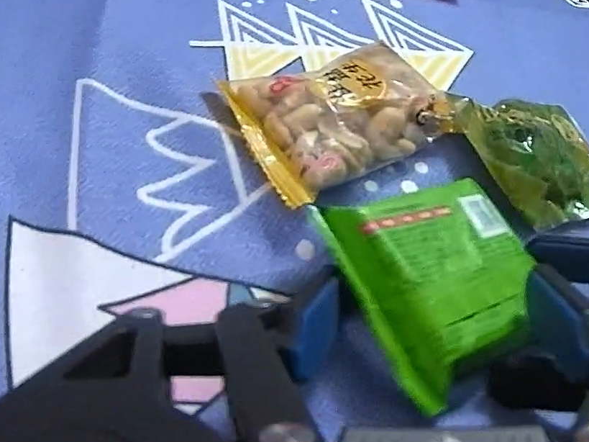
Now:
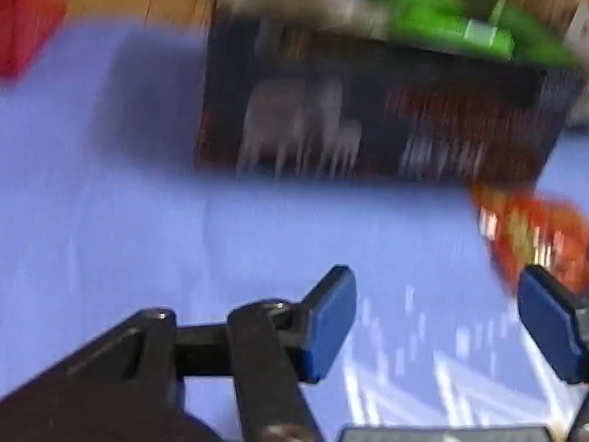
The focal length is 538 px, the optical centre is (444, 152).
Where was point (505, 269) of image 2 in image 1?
out of view
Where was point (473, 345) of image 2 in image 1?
[319, 0]
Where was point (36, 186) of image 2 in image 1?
out of view
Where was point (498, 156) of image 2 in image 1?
out of view
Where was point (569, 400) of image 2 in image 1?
[396, 42]
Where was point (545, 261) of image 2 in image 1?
out of view
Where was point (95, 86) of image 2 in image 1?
out of view
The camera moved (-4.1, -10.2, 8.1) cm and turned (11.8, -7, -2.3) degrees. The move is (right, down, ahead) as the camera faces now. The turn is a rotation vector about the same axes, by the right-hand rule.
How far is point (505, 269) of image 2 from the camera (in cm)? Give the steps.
Same point in image 1: out of view, so can't triangulate
Depth by eye ≈ 24.7 cm
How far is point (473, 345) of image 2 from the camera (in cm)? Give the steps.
Same point in image 1: (319, 0)
Lens distortion: too large to triangulate
Depth by eye ≈ 20.9 cm
